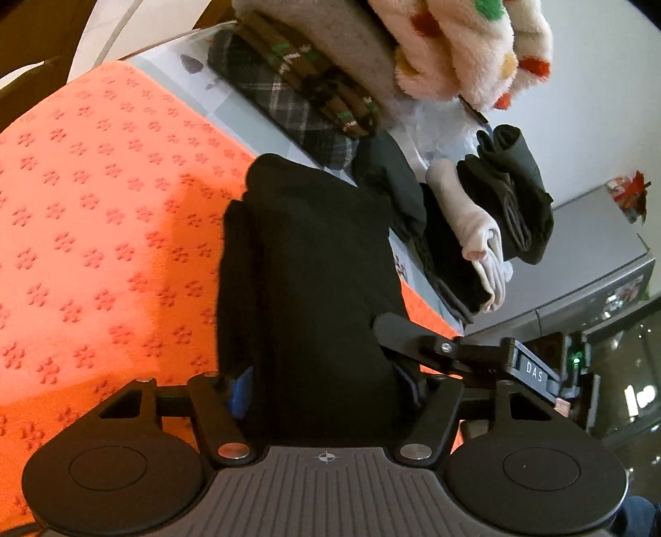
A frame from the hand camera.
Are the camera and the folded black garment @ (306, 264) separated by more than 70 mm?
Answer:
yes
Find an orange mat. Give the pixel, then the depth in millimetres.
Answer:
(83, 215), 117 mm
